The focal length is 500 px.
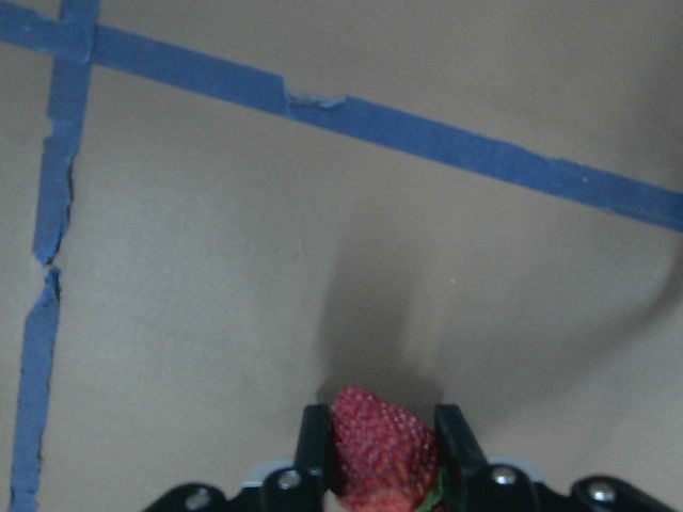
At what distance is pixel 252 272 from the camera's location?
0.464 ft

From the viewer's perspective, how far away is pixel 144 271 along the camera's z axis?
14.2cm

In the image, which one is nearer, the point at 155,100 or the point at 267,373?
the point at 155,100

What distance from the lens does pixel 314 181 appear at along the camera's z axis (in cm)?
13.4

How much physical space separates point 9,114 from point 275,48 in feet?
0.240

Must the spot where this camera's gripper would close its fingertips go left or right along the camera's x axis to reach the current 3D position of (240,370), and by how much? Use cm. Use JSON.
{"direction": "left", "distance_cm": 4.3}

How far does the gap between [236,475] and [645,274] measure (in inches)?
5.44

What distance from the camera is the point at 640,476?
0.158 meters

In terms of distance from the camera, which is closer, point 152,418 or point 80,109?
point 80,109

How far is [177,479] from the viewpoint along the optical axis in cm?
16.1

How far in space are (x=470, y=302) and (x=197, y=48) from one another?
10.0cm

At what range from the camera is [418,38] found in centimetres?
12.4

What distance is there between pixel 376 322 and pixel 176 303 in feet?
0.192

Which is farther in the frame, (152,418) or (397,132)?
(152,418)

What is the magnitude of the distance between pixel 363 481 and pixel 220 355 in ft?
0.179

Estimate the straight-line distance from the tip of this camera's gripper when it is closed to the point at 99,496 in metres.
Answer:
0.095

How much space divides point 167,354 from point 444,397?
0.085 meters

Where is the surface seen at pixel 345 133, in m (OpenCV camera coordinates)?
(0.001, -0.033, 0.131)

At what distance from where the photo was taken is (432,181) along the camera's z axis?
0.134 m

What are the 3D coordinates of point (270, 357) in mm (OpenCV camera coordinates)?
(-22, 30, 149)

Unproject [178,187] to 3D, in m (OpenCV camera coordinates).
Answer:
(-0.045, -0.019, 0.135)

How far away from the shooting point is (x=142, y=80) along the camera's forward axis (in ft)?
0.420

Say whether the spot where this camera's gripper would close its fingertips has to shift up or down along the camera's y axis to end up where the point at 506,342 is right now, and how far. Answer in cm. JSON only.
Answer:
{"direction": "up", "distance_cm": 3.3}

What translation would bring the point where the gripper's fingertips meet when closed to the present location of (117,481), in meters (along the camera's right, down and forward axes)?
(-0.086, 0.015, 0.001)

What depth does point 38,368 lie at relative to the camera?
5.91 inches
